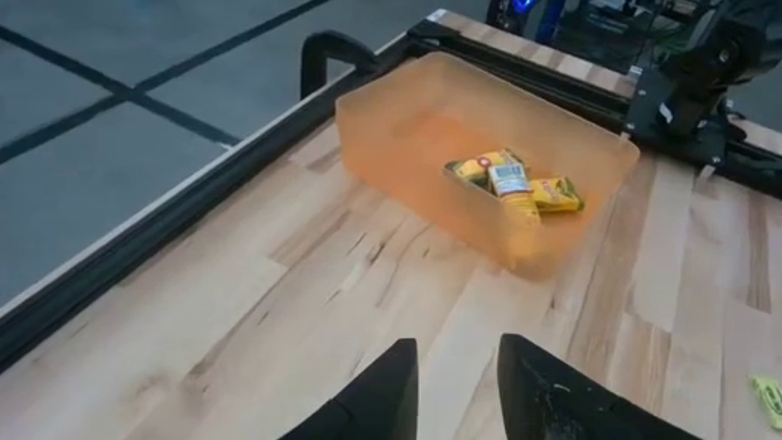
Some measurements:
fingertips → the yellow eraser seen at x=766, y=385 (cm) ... 40.0
